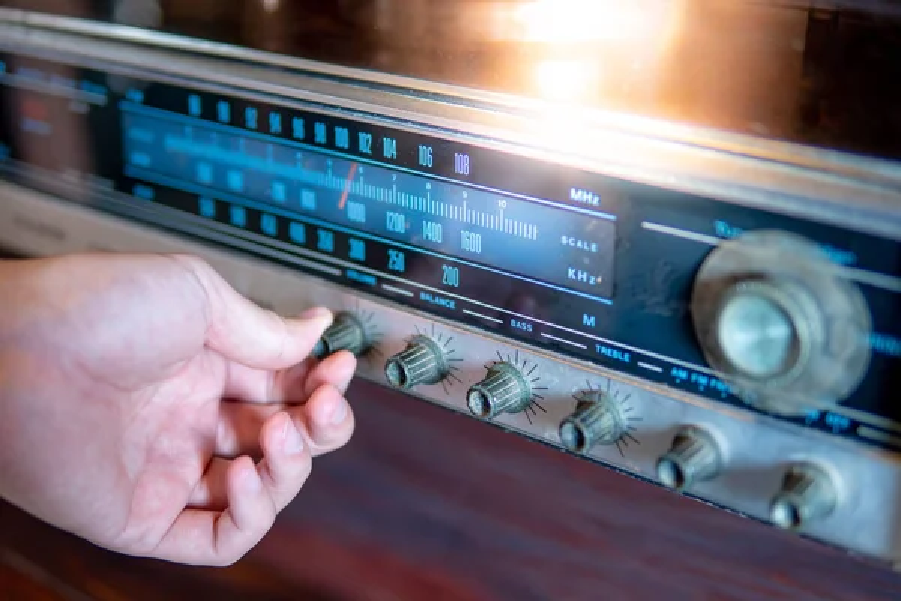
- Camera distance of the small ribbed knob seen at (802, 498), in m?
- 0.420 m
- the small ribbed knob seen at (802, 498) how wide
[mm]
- 15 mm
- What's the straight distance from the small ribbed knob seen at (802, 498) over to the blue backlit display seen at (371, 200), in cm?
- 16.4 cm
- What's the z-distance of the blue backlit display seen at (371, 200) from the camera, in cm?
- 49.7 cm
